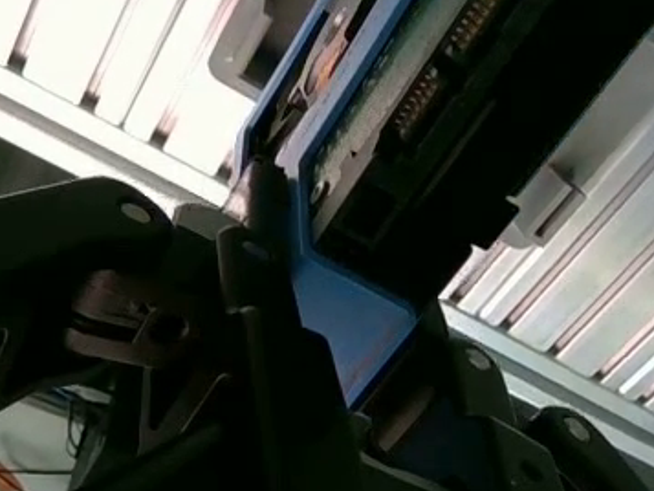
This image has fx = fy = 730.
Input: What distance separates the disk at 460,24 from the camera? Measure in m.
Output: That's 0.114 m.
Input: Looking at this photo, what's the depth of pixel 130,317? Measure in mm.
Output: Somewhere near 104 mm.
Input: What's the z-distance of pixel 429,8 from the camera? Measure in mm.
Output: Around 129 mm.
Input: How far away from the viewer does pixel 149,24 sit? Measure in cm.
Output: Around 35.9 cm.
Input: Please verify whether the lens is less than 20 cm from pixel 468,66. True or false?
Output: True.
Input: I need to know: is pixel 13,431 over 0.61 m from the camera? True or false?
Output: True.
